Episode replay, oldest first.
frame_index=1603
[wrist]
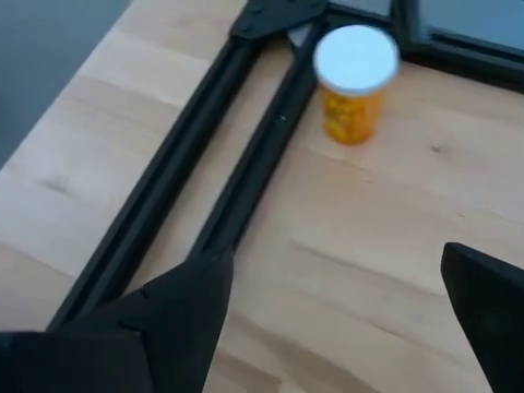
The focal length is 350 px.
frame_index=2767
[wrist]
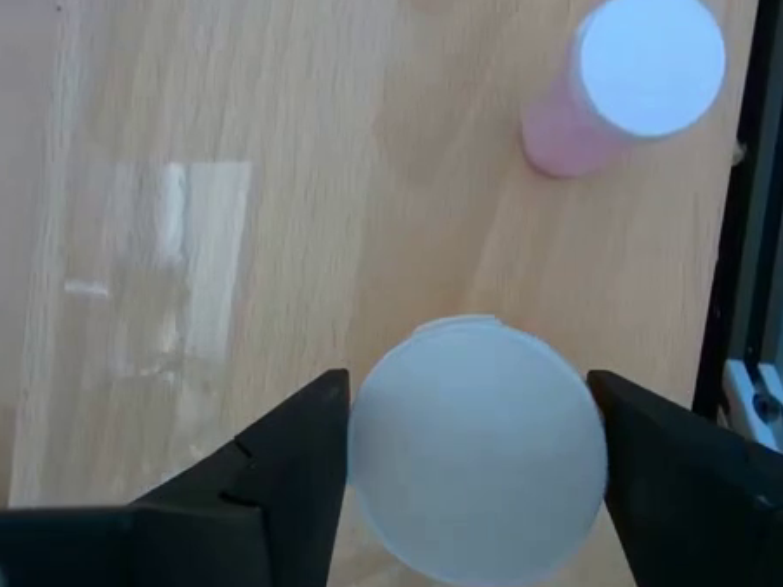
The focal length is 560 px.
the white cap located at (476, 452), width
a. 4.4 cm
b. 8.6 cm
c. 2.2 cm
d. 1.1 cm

a

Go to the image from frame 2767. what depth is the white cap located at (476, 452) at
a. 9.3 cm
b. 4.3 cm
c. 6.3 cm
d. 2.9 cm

a

